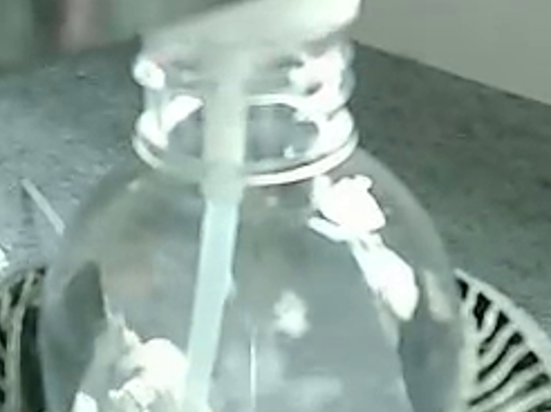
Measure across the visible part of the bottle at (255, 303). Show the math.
Physical size ≈ 4.5 cm
Edge pixels: (40, 330), (451, 279)
Size in the image = √((451 − 40)² + (330 − 279)²) = 414 px
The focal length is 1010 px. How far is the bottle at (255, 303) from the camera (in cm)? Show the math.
Distance from the camera = focal length × physical size ÷ size in the image = 1010 × 4.5 ÷ 414 = 11.0 cm
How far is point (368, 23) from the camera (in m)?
0.50
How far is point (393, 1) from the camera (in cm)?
49.2
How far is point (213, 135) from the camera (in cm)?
9.6
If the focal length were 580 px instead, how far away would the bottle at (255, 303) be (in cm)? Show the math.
Distance from the camera = focal length × physical size ÷ size in the image = 580 × 4.5 ÷ 414 = 6.3 cm
